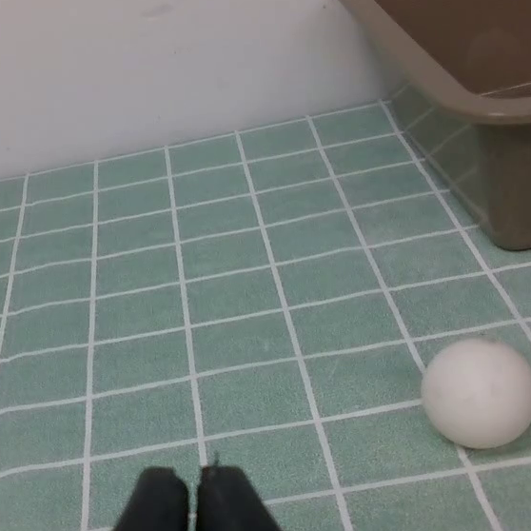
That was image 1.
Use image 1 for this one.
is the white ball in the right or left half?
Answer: right
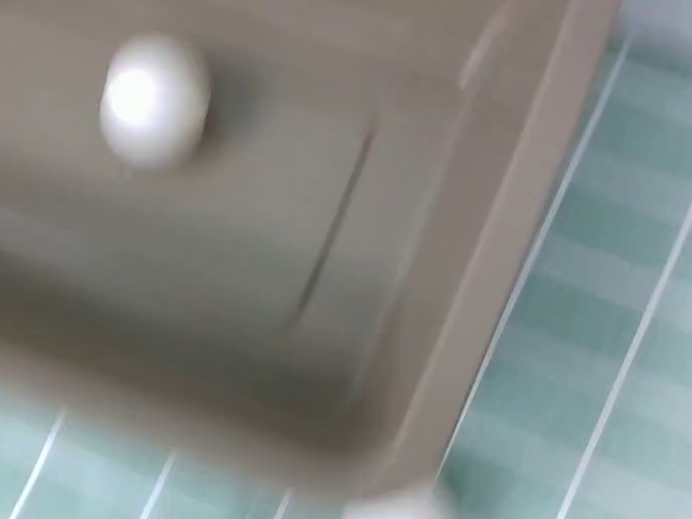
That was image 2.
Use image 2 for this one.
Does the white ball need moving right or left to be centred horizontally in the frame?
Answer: right
